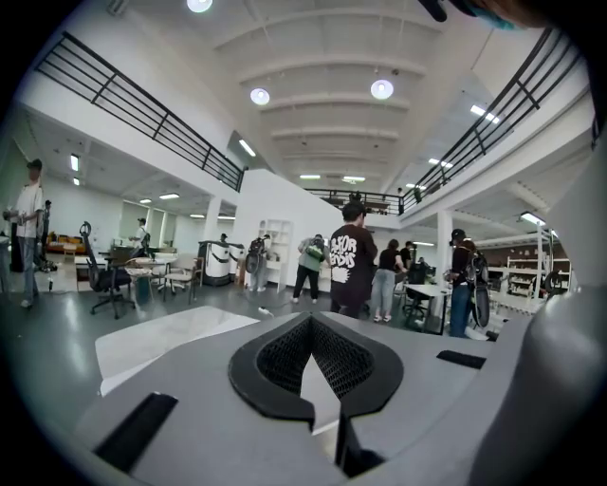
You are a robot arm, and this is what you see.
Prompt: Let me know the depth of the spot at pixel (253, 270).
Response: ~3.02 meters

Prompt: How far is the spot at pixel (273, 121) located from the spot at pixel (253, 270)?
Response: ~5.47 meters

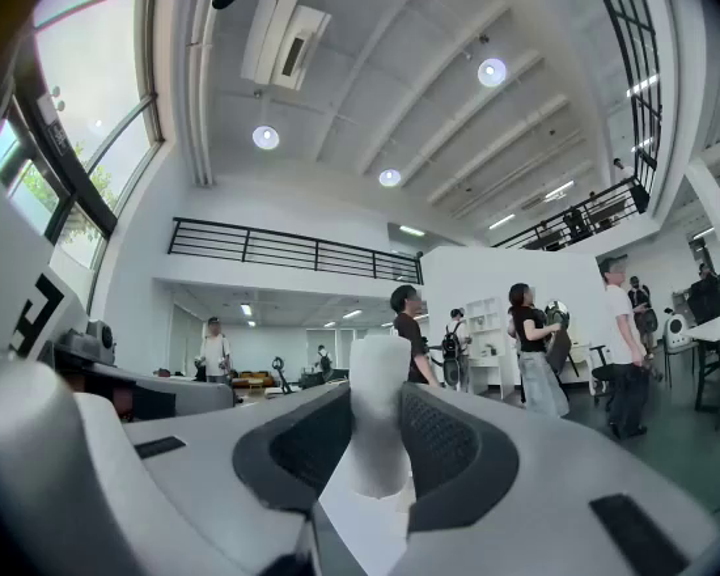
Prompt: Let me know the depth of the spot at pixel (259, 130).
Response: ~2.90 meters

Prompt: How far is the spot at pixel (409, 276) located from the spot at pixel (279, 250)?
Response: ~3.40 meters

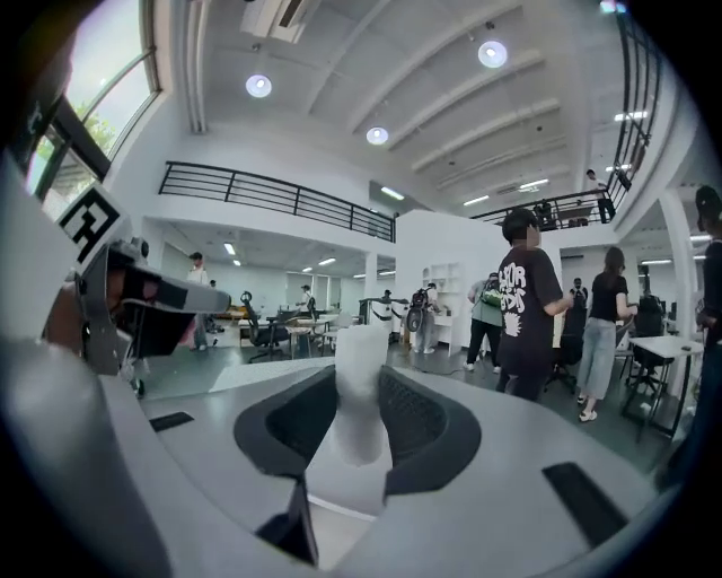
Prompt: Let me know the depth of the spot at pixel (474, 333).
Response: ~2.20 meters

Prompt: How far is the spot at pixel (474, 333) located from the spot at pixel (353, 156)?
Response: ~5.31 meters

